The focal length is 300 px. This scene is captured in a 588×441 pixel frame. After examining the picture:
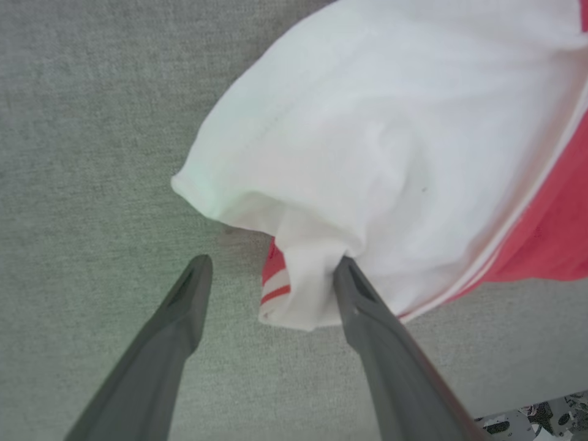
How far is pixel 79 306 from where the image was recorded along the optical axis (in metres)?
0.136

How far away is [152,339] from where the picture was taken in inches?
2.70

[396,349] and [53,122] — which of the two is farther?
[53,122]

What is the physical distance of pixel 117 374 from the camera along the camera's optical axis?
59mm

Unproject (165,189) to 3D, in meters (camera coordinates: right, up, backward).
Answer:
(-0.057, 0.014, -0.130)

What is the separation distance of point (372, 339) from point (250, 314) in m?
0.086

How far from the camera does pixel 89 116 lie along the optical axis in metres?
0.120

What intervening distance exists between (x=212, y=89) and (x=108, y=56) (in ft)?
0.147

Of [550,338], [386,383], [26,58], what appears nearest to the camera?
[386,383]

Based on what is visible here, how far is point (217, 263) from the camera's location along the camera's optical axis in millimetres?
140

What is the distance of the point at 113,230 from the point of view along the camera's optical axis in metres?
0.131

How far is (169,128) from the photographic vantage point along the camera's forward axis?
12.5cm

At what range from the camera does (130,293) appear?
5.43 inches

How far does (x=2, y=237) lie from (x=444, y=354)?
23.0 cm

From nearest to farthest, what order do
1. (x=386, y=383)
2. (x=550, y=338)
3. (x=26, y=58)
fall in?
(x=386, y=383), (x=26, y=58), (x=550, y=338)

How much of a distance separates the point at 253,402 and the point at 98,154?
0.480ft

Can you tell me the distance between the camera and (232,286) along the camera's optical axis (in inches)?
5.66

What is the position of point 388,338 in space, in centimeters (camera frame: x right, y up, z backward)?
(2.2, -2.8, -7.3)

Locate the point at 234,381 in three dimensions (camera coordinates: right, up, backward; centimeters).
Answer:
(-3.1, -8.4, -15.7)

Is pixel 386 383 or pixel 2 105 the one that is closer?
pixel 386 383

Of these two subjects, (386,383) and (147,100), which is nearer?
(386,383)

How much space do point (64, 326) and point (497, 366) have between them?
235mm

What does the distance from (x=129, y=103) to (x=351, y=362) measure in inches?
6.53
